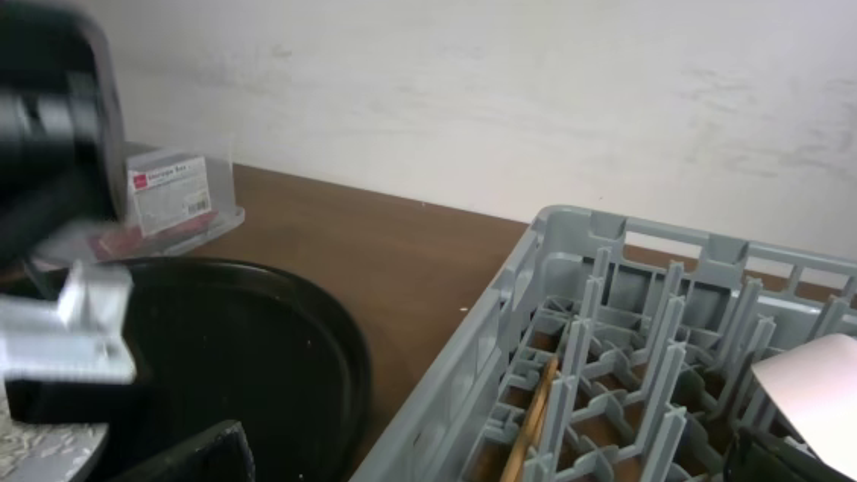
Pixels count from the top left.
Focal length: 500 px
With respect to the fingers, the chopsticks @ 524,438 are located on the right.
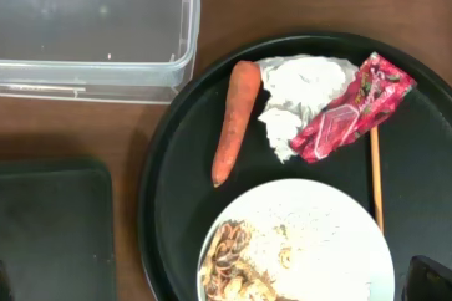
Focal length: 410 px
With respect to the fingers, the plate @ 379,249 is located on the right.
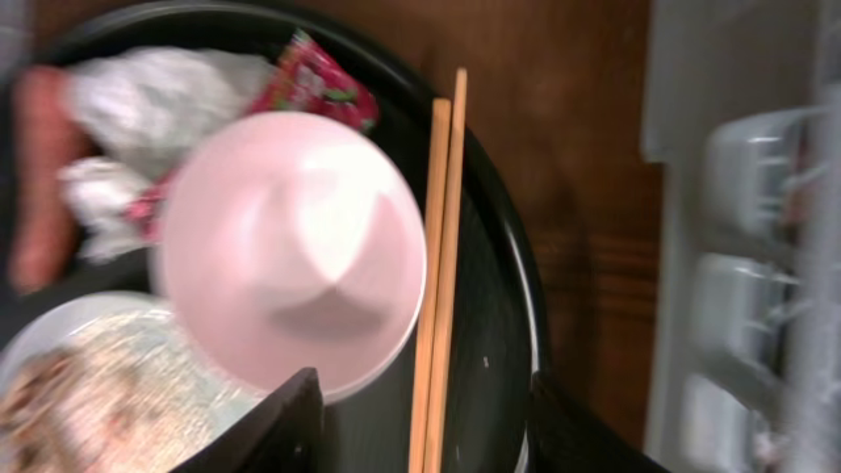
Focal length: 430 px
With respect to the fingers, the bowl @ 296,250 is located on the left.
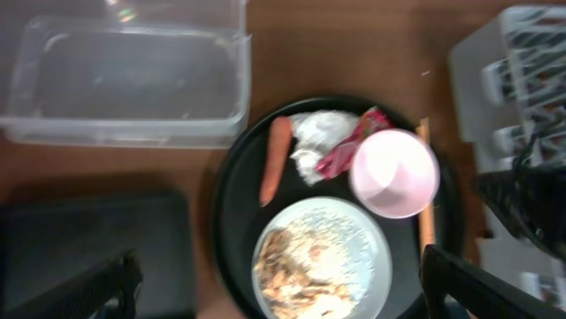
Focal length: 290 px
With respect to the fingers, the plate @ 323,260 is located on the right.
